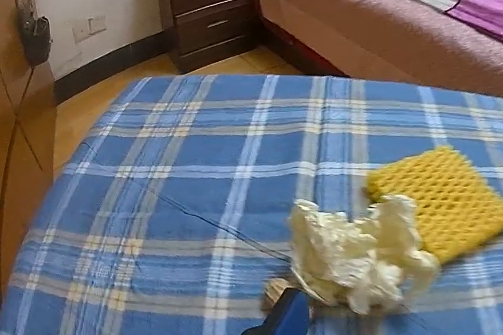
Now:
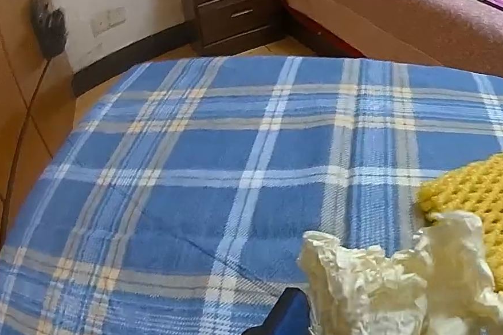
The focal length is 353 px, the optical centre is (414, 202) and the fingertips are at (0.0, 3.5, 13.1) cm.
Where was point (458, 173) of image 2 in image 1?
[395, 165]
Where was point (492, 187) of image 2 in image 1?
[420, 174]
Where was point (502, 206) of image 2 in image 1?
[427, 188]
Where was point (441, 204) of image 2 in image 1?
[380, 186]
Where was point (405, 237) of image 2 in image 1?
[356, 211]
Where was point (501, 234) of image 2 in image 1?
[425, 207]
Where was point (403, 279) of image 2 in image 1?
[362, 237]
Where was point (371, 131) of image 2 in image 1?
[333, 135]
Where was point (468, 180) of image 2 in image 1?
[402, 169]
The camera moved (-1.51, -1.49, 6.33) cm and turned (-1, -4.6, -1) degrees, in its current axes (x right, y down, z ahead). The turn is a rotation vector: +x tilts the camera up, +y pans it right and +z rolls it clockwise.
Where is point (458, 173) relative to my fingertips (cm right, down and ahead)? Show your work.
Match in image 1: (395, 165)
Lens distortion: small
Without the rotation = (395, 165) rotated by (1, 4.6, 1) degrees = (424, 159)
Disparity in x = 424 - 458 = -34 px
Pixels from centre = 424 - 414 = 10 px
Depth = (focal length * move right - pixels from centre * move ahead) / disparity = (353 * (-1.51) - 10 * 6.33) / (-34) = (-533.03 - 63.3) / (-34) = -596.33 / (-34) = 17.5 cm
Right of the camera = (x - centre x) * depth / focal length = (458 - 414) * 17.5 / 353 = 2.2 cm
Down from the camera = (y - centre y) * depth / focal length = (173 - 202) * 17.5 / 353 = -1.4 cm
From the fingertips = (right, down, depth) - fingertips = (2.2, -1.4, 17.5) - (0.0, 3.5, 13.1) = (2.2, -4.9, 4.4) cm
Between the fingers? no
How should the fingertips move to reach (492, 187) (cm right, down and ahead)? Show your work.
Match in image 1: (420, 174)
Lens distortion: small
Without the rotation = (420, 174) rotated by (1, 4.6, 1) degrees = (449, 168)
Disparity in x = 449 - 492 = -43 px
Pixels from centre = 449 - 414 = 35 px
Depth = (focal length * move right - pixels from centre * move ahead) / disparity = (353 * (-1.51) - 35 * 6.33) / (-43) = (-533.03 - 221.55) / (-43) = -754.58 / (-43) = 17.5 cm
Right of the camera = (x - centre x) * depth / focal length = (492 - 414) * 17.5 / 353 = 3.9 cm
Down from the camera = (y - centre y) * depth / focal length = (187 - 202) * 17.5 / 353 = -0.7 cm
From the fingertips = (right, down, depth) - fingertips = (3.9, -0.7, 17.5) - (0.0, 3.5, 13.1) = (3.9, -4.2, 4.4) cm
Between the fingers? no
